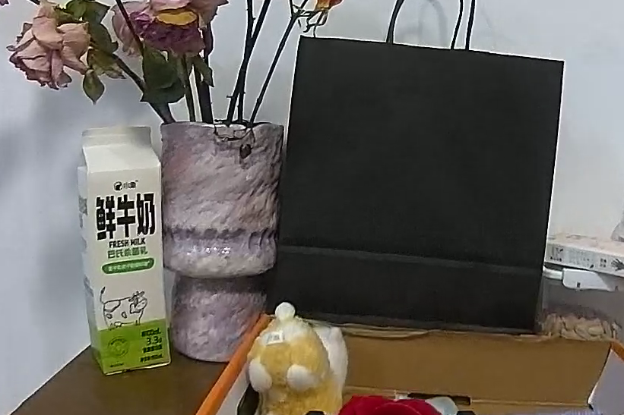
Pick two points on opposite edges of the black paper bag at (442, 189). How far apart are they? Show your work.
Real size ≈ 24.8 cm
Edge pixels: (282, 173), (549, 200)
Size in the image = √((549 − 282)² + (200 − 173)²) = 268 px
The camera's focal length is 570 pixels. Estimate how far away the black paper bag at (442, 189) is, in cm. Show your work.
Distance from the camera = focal length × real size / size in the image = 570 × 24.8 / 268 = 52.7 cm
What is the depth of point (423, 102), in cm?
49.8
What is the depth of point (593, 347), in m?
0.502
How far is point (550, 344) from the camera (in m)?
0.502
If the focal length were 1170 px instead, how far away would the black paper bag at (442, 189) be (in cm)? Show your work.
Distance from the camera = focal length × real size / size in the image = 1170 × 24.8 / 268 = 108.3 cm
